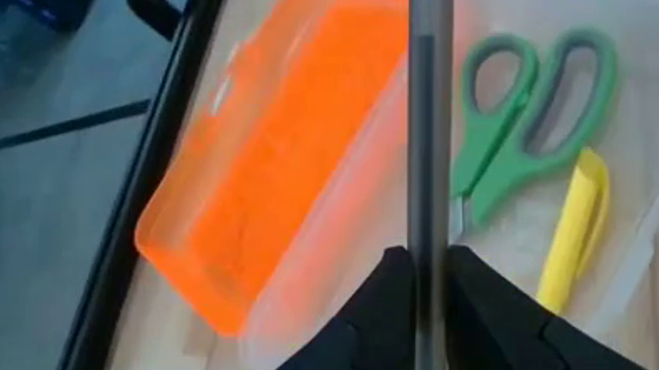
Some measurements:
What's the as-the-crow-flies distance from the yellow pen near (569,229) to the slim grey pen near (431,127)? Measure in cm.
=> 12.8
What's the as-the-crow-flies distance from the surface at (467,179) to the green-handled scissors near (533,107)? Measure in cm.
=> 4.3
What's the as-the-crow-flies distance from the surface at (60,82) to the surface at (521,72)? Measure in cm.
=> 312.3
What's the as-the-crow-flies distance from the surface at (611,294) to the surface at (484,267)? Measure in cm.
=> 13.2
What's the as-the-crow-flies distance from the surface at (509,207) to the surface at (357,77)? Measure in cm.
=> 13.4
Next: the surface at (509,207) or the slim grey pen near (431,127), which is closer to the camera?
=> slim grey pen near (431,127)
